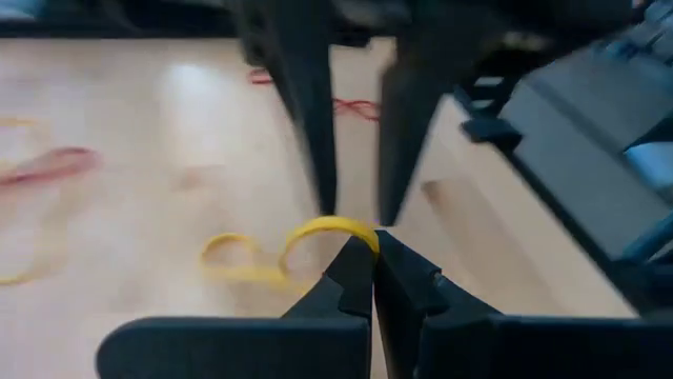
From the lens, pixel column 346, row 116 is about 12.1 in away.
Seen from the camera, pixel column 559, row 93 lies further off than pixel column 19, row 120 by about 74.4 in.
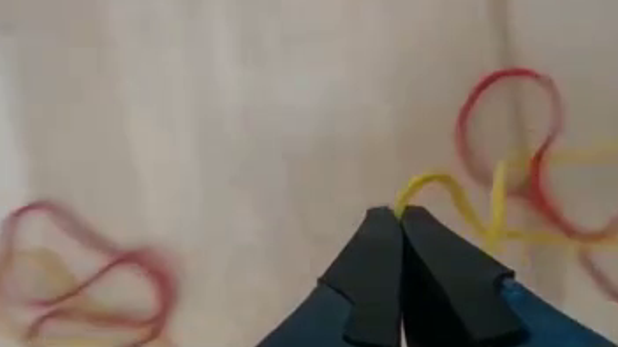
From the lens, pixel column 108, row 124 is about 8.7 in away.
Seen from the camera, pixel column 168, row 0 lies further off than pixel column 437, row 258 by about 5.0 in.
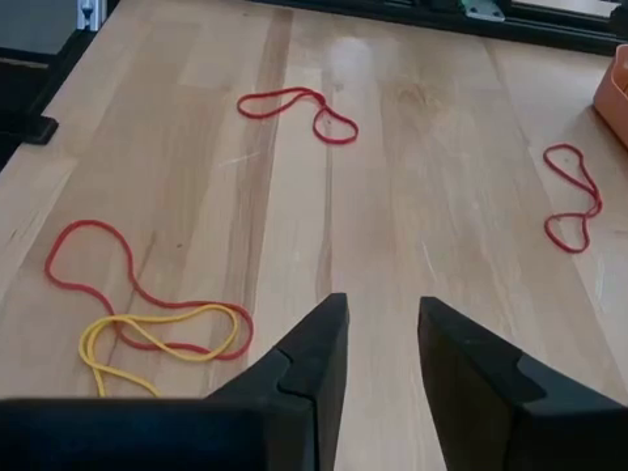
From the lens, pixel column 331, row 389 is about 2.8 in away.
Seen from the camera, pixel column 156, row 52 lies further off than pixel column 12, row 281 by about 6.3 in.
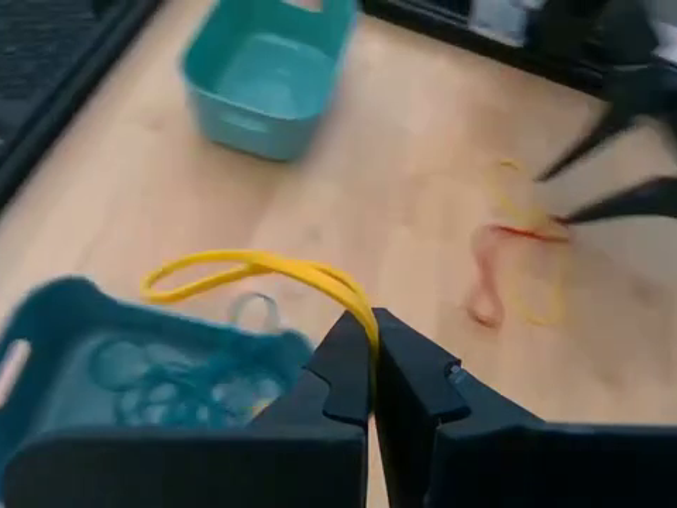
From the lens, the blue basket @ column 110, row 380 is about 10.0 in away.
